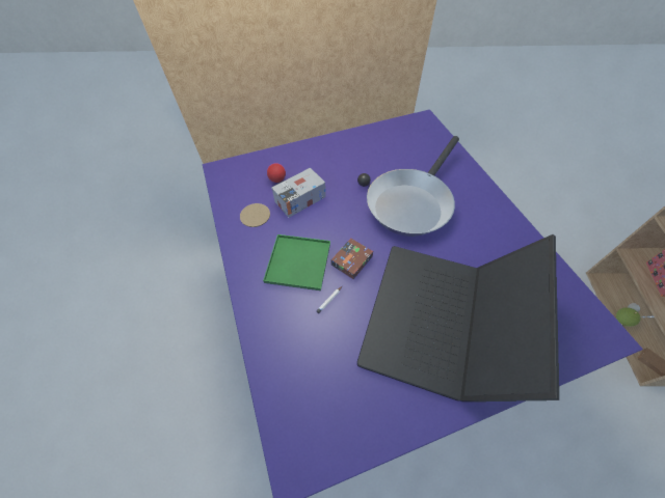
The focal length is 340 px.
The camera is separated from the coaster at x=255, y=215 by 97.1 cm.
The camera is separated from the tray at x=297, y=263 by 88.0 cm.
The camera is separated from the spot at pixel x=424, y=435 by 65.8 cm.
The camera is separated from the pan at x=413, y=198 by 99.8 cm.
